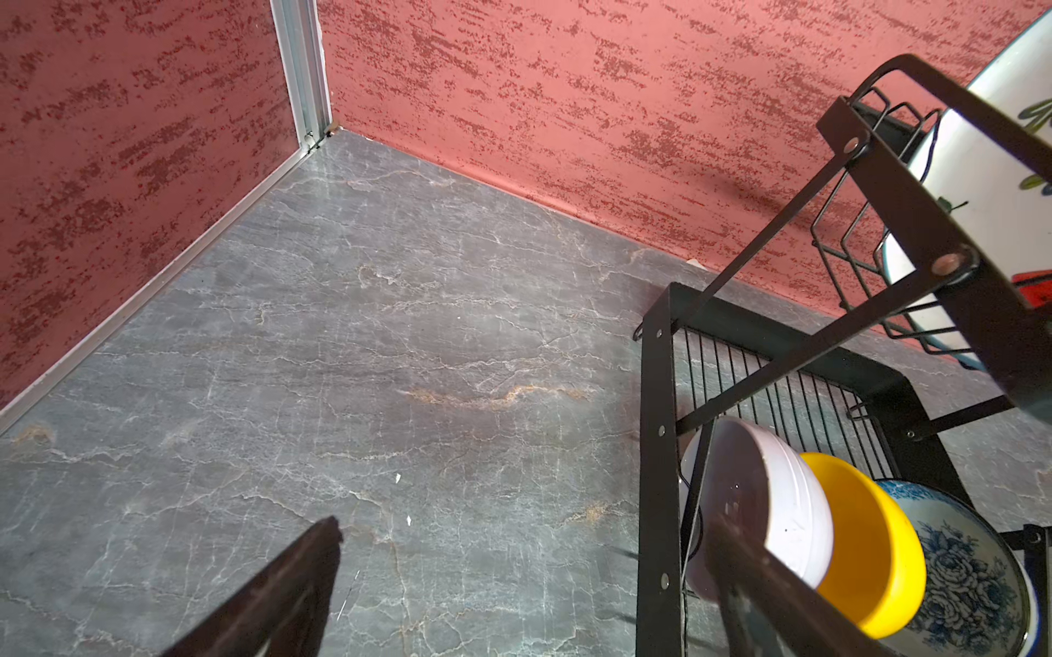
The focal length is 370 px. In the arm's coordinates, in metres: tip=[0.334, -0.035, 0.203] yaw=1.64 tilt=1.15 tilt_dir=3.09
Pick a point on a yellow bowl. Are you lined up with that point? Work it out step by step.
Yellow bowl: at (874, 580)
Where the gripper would land if lowered vertically: (441, 601)
Error right in the image ≈ 0.239 m
Error up in the image ≈ 0.004 m
Image right, in the arm's axes = (cos(yaw), sin(yaw)) = (cos(1.64), sin(1.64)) = (-0.069, 0.998)
Image up, in the arm's axes = (-sin(yaw), cos(yaw)) = (-0.998, -0.069)
Move = error right × image right + error up × image up = 0.239 × (-0.069, 0.998) + 0.004 × (-0.998, -0.069) = (-0.020, 0.238) m
New position = tip + move = (0.334, -0.035) + (-0.020, 0.238) = (0.314, 0.203) m
Distance to move = √((-0.020)² + 0.238²) = 0.239 m
Lined up (within 0.02 m)? 0.239 ≥ 0.02, so no
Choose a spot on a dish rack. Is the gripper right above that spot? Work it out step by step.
Dish rack: at (725, 361)
Where the gripper would land if lowered vertically: (441, 601)
Error right in the image ≈ 0.291 m
Error up in the image ≈ 0.211 m
Image right, in the arm's axes = (cos(yaw), sin(yaw)) = (cos(1.64), sin(1.64)) = (-0.069, 0.998)
Image up, in the arm's axes = (-sin(yaw), cos(yaw)) = (-0.998, -0.069)
Move = error right × image right + error up × image up = 0.291 × (-0.069, 0.998) + 0.211 × (-0.998, -0.069) = (-0.231, 0.276) m
New position = tip + move = (0.334, -0.035) + (-0.231, 0.276) = (0.103, 0.241) m
Distance to move = √((-0.231)² + 0.276²) = 0.360 m
Lined up (within 0.02 m)? 0.360 ≥ 0.02, so no
